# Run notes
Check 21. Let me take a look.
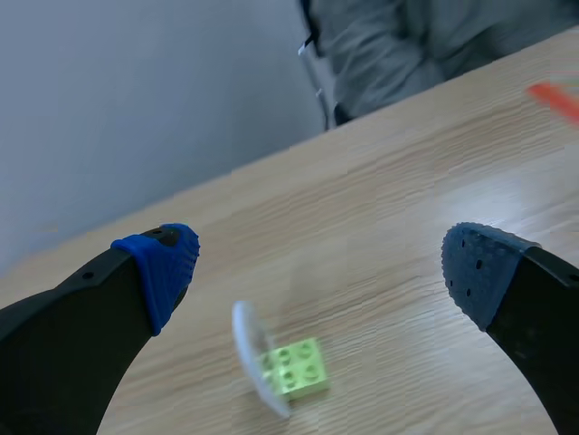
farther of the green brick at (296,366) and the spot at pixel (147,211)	the spot at pixel (147,211)
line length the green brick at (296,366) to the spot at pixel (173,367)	120 mm
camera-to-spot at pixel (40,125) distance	619 mm
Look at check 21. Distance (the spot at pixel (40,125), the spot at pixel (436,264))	684 mm
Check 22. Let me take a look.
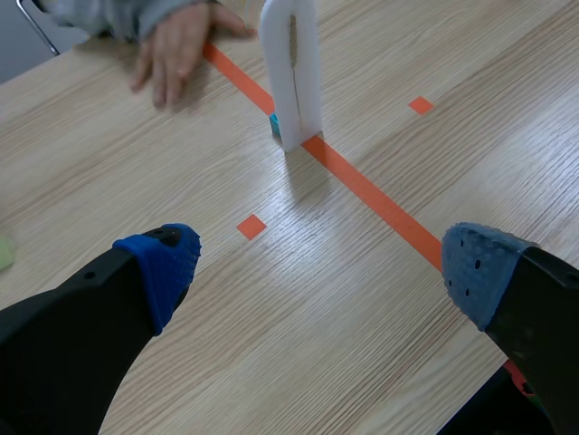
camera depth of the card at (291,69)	280 mm
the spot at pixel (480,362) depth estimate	250 mm
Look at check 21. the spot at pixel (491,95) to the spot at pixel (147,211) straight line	428 mm
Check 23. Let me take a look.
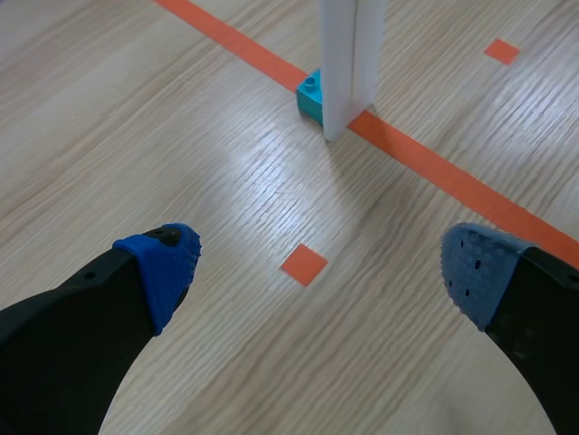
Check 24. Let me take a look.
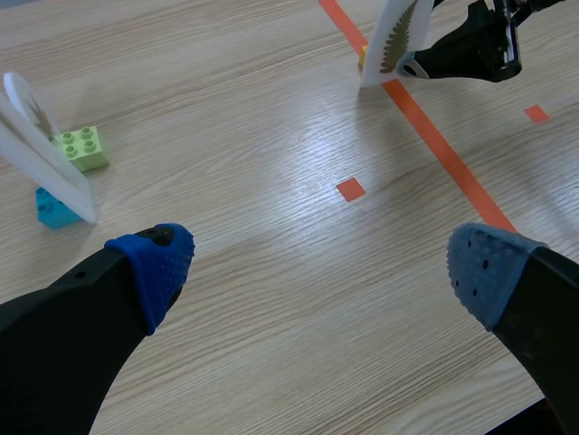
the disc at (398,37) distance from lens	325 mm
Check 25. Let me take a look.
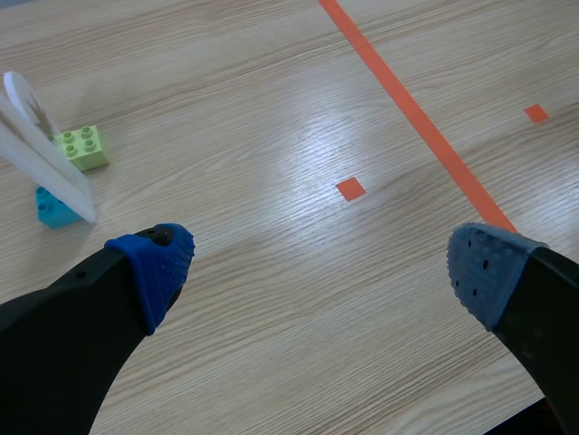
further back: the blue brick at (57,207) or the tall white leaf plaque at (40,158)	the blue brick
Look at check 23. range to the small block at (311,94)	232 mm
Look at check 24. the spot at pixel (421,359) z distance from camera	263 mm
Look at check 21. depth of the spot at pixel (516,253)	84 mm
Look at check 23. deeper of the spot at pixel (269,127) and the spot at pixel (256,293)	the spot at pixel (269,127)
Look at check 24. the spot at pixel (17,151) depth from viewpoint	225 mm
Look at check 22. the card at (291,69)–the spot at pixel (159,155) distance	171 mm
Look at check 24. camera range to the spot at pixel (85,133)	319 mm
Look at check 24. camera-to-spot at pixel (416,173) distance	328 mm
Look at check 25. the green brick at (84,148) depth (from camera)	313 mm
